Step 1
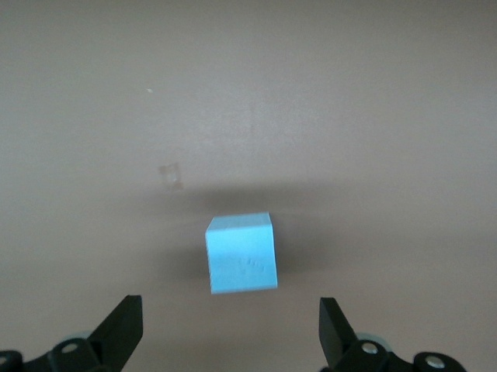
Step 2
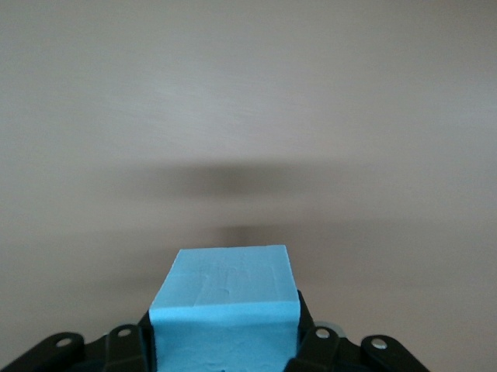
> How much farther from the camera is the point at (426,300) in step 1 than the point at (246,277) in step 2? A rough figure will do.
8 inches.
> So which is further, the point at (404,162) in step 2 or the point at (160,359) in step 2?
The point at (404,162) in step 2.
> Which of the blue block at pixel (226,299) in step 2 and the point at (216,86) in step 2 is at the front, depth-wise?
The blue block at pixel (226,299) in step 2.
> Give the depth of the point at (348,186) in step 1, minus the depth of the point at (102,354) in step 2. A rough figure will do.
9 inches.
